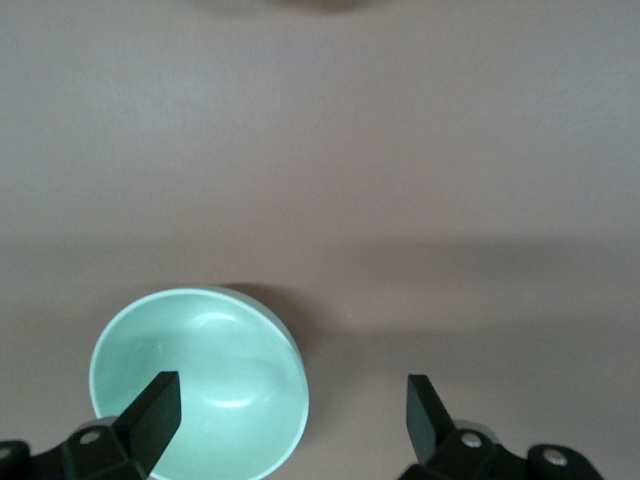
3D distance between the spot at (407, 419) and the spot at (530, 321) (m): 0.165
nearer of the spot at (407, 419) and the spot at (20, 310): spot at (407, 419)
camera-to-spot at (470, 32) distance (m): 0.236
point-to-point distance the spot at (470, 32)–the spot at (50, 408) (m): 0.409
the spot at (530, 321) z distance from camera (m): 0.266
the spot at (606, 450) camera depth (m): 0.280
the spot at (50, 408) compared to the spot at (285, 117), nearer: spot at (285, 117)
